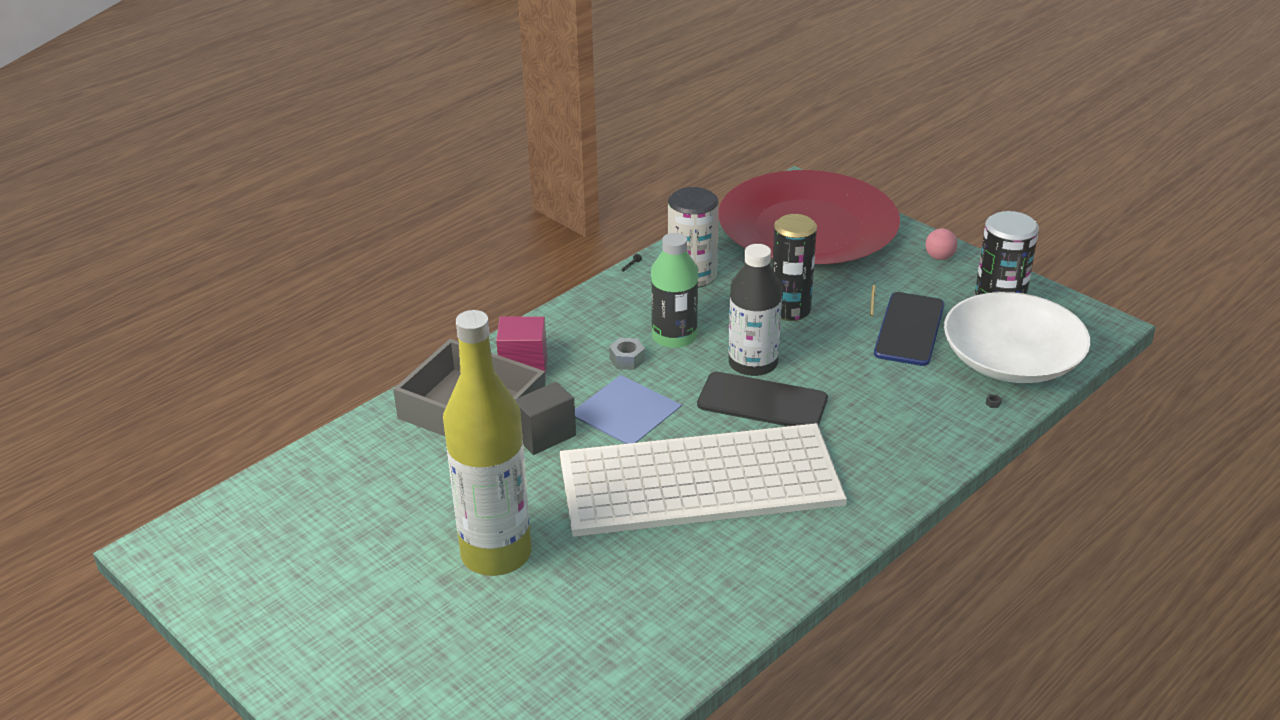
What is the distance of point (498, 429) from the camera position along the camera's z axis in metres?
1.378

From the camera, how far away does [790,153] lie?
12.187 feet

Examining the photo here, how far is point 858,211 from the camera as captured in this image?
80.52 inches

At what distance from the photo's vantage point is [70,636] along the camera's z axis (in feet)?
7.920

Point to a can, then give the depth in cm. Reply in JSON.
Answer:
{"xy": [1007, 253], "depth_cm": 178.7}

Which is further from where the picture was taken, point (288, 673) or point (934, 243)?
point (934, 243)

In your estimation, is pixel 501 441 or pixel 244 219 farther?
pixel 244 219

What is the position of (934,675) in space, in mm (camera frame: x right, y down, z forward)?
(479, 513, 2321)

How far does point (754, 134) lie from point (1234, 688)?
1993mm

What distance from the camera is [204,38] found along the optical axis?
4.336 metres

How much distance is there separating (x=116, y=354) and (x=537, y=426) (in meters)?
1.754

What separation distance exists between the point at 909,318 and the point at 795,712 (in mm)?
757

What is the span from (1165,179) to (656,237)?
1.303 meters

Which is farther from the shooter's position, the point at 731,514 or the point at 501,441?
the point at 731,514

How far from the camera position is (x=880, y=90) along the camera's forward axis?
399.6 centimetres

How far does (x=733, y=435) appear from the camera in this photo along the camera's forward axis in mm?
1637

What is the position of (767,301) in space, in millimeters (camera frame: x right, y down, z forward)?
(151, -69, 1688)

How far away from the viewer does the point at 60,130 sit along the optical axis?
387.3 cm

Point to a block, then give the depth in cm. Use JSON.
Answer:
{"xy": [523, 340], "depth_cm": 171.2}
